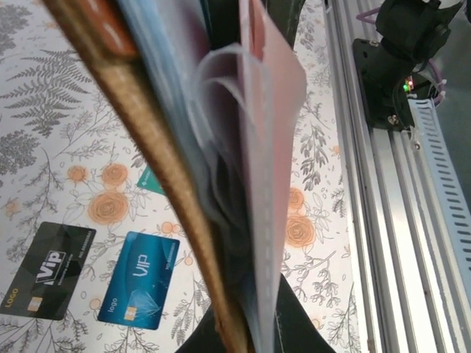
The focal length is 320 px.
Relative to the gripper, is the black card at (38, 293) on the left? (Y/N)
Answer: Y
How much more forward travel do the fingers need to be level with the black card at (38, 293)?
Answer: 0.135 metres
